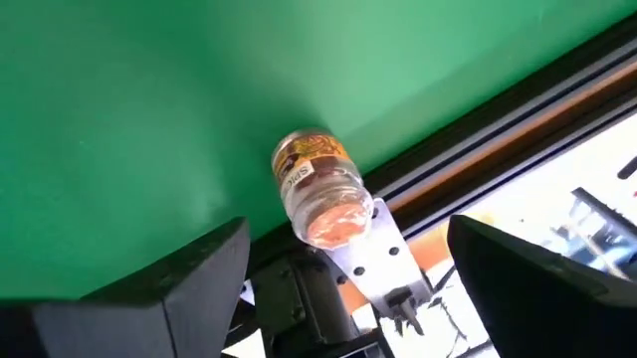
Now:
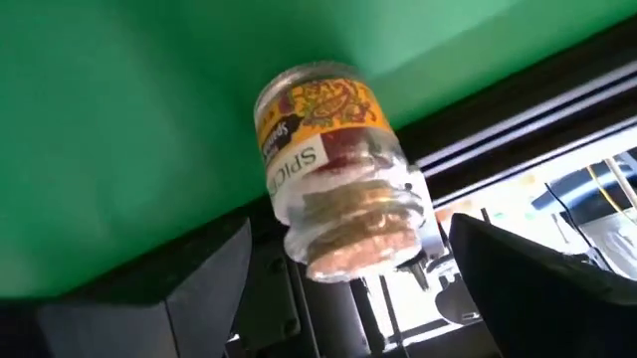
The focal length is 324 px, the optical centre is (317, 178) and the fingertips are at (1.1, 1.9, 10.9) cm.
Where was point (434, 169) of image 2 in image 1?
[394, 199]
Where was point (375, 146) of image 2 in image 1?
[341, 166]
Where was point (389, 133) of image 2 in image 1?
[349, 161]
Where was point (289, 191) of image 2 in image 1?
[293, 190]
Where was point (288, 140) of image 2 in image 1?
[292, 166]
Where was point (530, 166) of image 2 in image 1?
[478, 195]
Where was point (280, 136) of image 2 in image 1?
[288, 165]
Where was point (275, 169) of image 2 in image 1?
[286, 182]
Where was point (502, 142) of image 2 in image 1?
[443, 174]
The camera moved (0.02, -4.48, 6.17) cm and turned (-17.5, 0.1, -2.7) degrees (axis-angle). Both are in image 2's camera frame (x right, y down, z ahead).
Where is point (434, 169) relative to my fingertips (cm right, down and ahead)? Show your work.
Match in image 1: (394, 199)
Lens distortion: small
With the camera's turn undone = (394, 199) rotated by (17.5, -0.1, 2.7) degrees = (397, 102)
Parallax in y = 102 − 169 = -67 px
Pixels from centre = 102 − 178 = -76 px
Depth = (focal length × move down − pixels from centre × move ahead) ÷ parallax = (324 × (-4.48) − (-76) × 6.17) ÷ (-67) = (-1451.52 − (-468.92)) ÷ (-67) = -982.6 ÷ (-67) = 14.7 cm
Right of the camera = (x − centre x) × depth ÷ focal length = (434 − 317) × 14.7 ÷ 324 = 5.3 cm
Down from the camera = (y − centre y) × depth ÷ focal length = (169 − 178) × 14.7 ÷ 324 = -0.4 cm
From the fingertips = (right, down, depth) − fingertips = (5.3, -0.4, 14.7) − (1.1, 1.9, 10.9) = (4.2, -2.3, 3.8) cm
Between the fingers? no
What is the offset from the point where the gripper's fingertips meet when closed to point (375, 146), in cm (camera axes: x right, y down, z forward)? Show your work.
Match in image 1: (341, 166)
Lens distortion: small
With the camera's turn undone = (341, 166) rotated by (17.5, -0.1, 2.7) degrees = (345, 64)
Parallax in y = 64 − 146 = -82 px
Pixels from centre = 64 − 178 = -114 px
Depth = (focal length × move down − pixels from centre × move ahead) ÷ parallax = (324 × (-4.48) − (-114) × 6.17) ÷ (-82) = (-1451.52 − (-703.38)) ÷ (-82) = -748.14 ÷ (-82) = 9.1 cm
Right of the camera = (x − centre x) × depth ÷ focal length = (375 − 317) × 9.1 ÷ 324 = 1.6 cm
Down from the camera = (y − centre y) × depth ÷ focal length = (146 − 178) × 9.1 ÷ 324 = -0.9 cm
From the fingertips = (right, down, depth) − fingertips = (1.6, -0.9, 9.1) − (1.1, 1.9, 10.9) = (0.5, -2.8, -1.8) cm
Between the fingers? no
